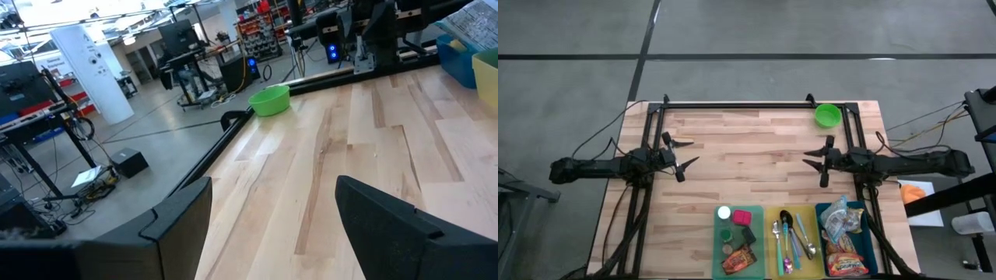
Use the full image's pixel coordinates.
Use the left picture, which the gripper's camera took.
What depth does the camera see the green bowl at pixel [271, 100] at? (Unit: cm)
Approximately 67.7 centimeters.
How wide do my fingers need to spread to hold the green bowl at pixel [271, 100]? (Unit: cm)
Approximately 11.4 centimeters.
